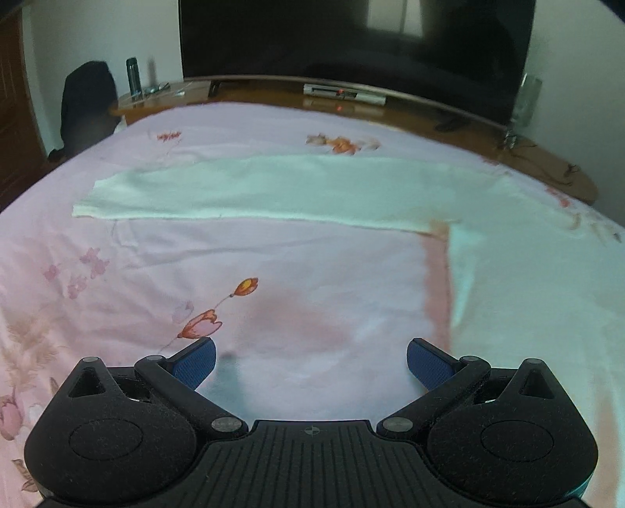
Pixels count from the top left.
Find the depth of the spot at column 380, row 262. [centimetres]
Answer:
I'd estimate 22.7 cm.
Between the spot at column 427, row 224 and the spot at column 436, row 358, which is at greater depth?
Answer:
It would be the spot at column 427, row 224.
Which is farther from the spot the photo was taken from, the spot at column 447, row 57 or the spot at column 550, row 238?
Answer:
Probably the spot at column 447, row 57.
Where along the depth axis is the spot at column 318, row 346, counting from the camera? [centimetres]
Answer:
Estimated at 17.6 cm.
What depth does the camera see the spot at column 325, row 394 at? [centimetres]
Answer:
The spot at column 325, row 394 sits about 15.5 cm away.
